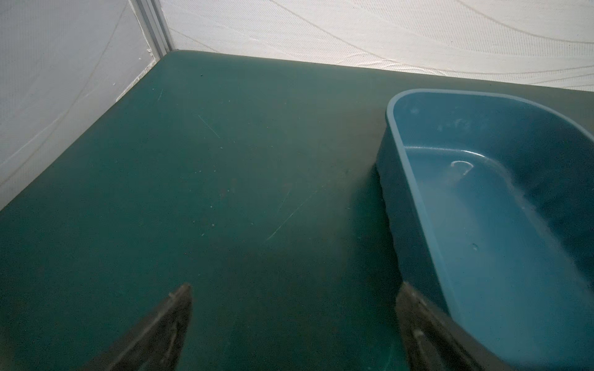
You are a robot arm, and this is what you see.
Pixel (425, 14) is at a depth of 304 millimeters.
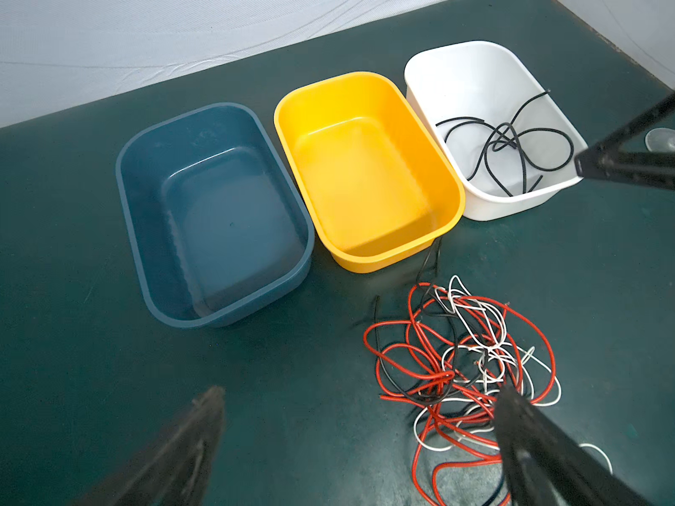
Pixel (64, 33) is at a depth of 381 millimeters.
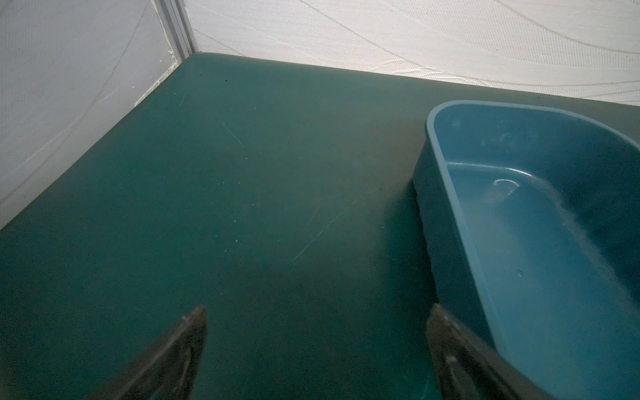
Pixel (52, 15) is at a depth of 225 millimeters.
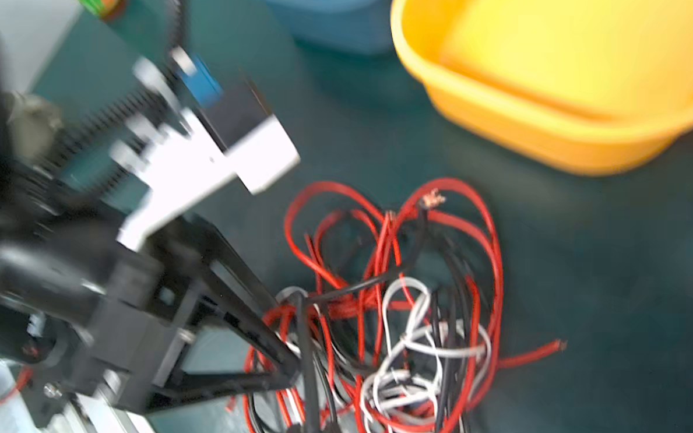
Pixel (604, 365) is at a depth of 209 millimeters.
